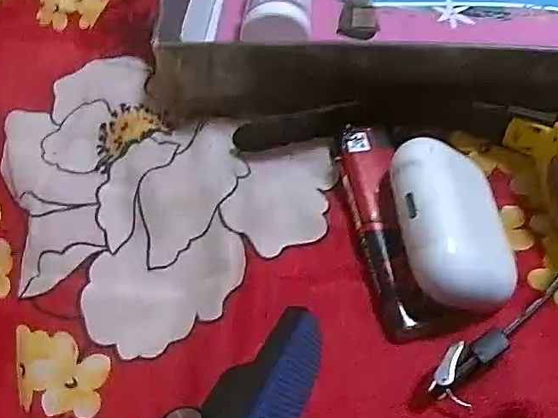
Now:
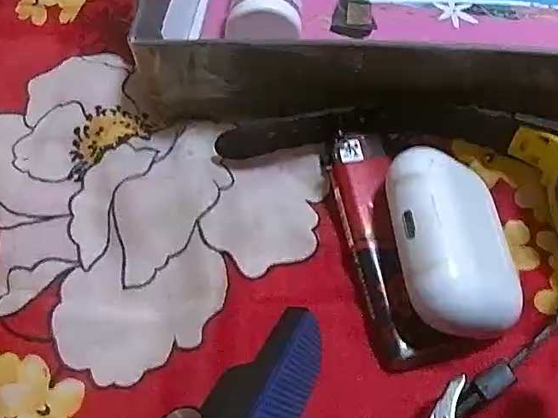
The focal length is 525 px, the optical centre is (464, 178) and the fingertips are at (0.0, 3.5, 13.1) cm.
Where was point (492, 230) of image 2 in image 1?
[489, 214]
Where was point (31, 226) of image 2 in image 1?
[60, 214]
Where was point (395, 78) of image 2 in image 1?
[398, 75]
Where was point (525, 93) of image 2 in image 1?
[519, 88]
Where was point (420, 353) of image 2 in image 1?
[422, 325]
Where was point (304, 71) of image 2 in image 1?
[314, 70]
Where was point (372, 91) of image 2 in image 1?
[376, 87]
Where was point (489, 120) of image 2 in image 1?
[484, 112]
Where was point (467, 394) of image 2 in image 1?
[465, 358]
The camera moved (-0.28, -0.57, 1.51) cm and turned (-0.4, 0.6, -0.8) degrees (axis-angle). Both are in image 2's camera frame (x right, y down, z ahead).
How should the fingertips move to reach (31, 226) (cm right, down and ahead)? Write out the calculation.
In image 1: (60, 214)
Lens distortion: too large to triangulate
Estimated depth ~ 12.3 cm
Right of the camera ~ -13.6 cm
Down from the camera ~ 1.5 cm
Offset = (right, down, depth) - fingertips = (-13.6, 1.5, 12.3) - (0.0, 3.5, 13.1) = (-13.6, -2.0, -0.8) cm
Would the fingertips close on that exact spot? no
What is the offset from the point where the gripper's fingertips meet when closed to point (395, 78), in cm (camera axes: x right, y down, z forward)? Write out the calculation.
In image 1: (398, 75)
Lens distortion: small
With the camera's turn undone = (398, 75) rotated by (0.4, -0.6, 0.8) degrees = (394, 70)
Shift in y = 70 - 78 = -8 px, too small to triangulate
Estimated depth ~ 16.6 cm
Right of the camera = (x - centre x) * depth / focal length = (395 - 464) * 16.6 / 525 = -2.2 cm
Down from the camera = (y - centre y) * depth / focal length = (78 - 178) * 16.6 / 525 = -3.2 cm
Offset = (right, down, depth) - fingertips = (-2.2, -3.2, 16.6) - (0.0, 3.5, 13.1) = (-2.2, -6.7, 3.5) cm
Would the fingertips close on that exact spot? no
